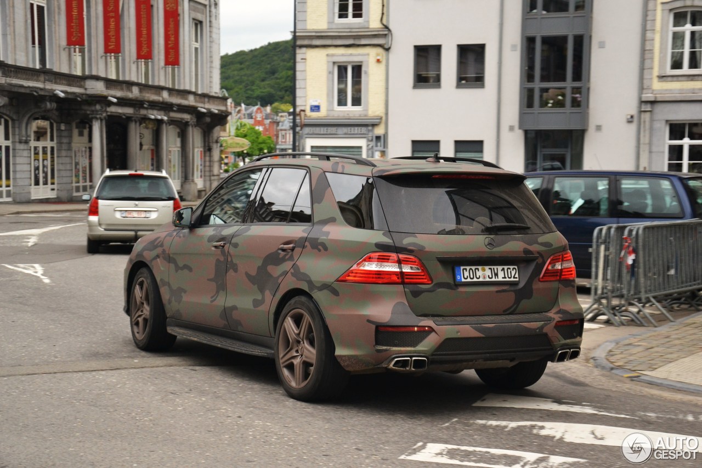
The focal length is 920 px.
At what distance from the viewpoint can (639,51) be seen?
3256 cm

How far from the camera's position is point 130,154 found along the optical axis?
51688 mm

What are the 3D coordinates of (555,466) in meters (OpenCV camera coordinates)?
(1.04, 1.19, 4.69)

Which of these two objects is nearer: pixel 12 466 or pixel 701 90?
pixel 12 466

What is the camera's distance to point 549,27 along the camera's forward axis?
3353 cm

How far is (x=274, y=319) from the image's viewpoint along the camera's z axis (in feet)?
21.0

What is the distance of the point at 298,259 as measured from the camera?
20.2ft

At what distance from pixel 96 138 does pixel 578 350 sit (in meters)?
44.1

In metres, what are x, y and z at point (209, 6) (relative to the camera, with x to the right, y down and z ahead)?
(-9.73, -15.62, 63.09)

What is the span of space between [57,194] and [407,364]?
44031 mm

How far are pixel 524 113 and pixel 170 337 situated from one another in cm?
2749

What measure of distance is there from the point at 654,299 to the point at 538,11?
24.4 metres

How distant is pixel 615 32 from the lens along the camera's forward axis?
3284 centimetres

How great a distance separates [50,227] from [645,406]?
22918mm

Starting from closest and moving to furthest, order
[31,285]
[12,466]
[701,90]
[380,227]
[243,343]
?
[12,466]
[380,227]
[243,343]
[31,285]
[701,90]

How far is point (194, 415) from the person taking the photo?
18.7 feet

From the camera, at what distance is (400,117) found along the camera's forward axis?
35.2m

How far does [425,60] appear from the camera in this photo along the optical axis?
34.9 m

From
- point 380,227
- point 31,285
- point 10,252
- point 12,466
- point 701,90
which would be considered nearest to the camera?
point 12,466

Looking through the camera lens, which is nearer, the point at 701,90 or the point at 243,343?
the point at 243,343

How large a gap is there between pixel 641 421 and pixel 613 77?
2906cm

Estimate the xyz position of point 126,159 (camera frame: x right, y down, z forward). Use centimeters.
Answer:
(-1284, -428, 5269)
